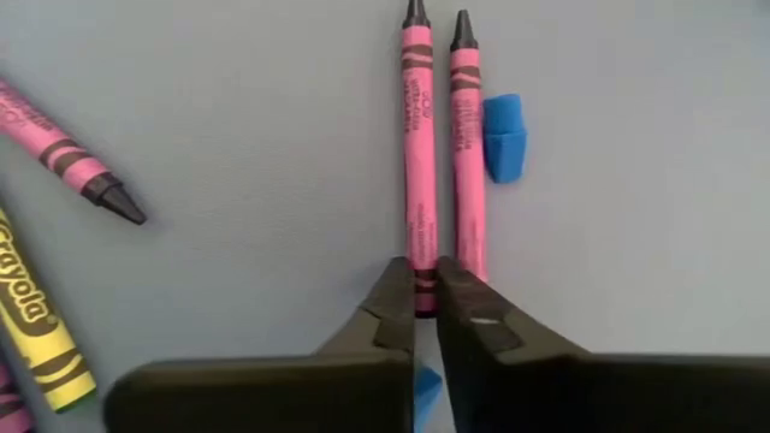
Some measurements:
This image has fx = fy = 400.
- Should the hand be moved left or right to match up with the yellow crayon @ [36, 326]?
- left
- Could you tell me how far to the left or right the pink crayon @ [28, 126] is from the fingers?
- left by 3.2in
